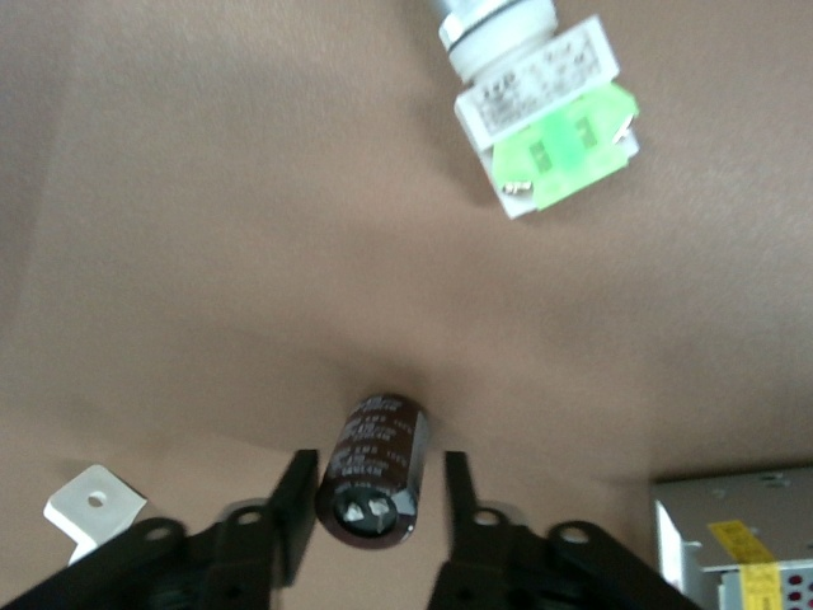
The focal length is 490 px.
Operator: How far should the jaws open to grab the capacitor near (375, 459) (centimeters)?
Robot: around 2.8 centimeters
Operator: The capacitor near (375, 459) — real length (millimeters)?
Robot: around 49 millimeters
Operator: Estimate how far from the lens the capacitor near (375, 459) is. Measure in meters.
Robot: around 0.138 meters
